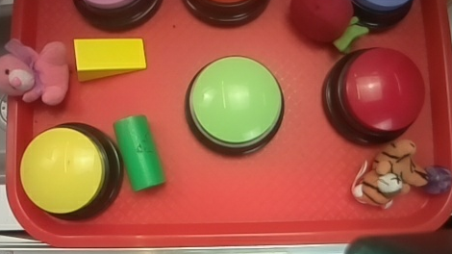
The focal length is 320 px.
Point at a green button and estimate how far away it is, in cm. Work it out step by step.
Location: (236, 95)
Edge pixels: (189, 101), (282, 101)
Apparent size = 282 - 189 = 93 px
Actual size ~ 7.4 cm
Distance from the camera = focal length * actual size / apparent size = 320 * 7.4 / 93 = 25.5 cm
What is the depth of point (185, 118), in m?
0.286
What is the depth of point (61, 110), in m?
0.282
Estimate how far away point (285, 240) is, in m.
0.270
